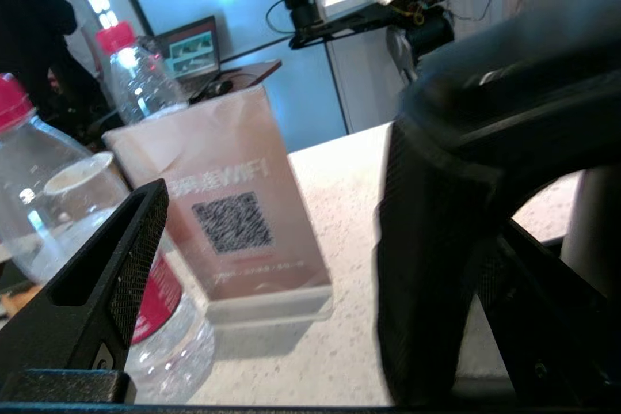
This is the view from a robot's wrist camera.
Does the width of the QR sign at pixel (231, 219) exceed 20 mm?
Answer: yes
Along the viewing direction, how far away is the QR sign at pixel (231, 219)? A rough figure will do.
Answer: 0.25 m
